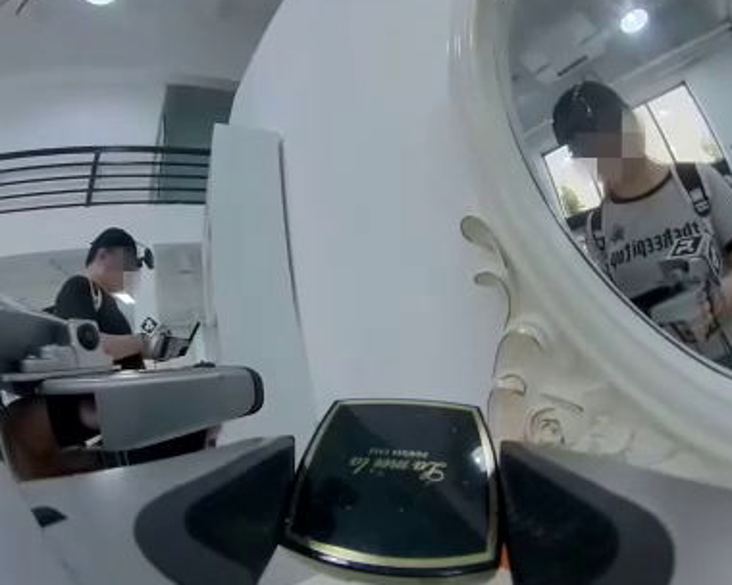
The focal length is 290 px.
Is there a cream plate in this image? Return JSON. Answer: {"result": false}
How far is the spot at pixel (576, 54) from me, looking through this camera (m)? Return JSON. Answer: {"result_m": 0.188}
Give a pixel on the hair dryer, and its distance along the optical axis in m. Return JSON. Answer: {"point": null, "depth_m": null}
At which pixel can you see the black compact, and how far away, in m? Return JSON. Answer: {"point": [390, 507], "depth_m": 0.088}
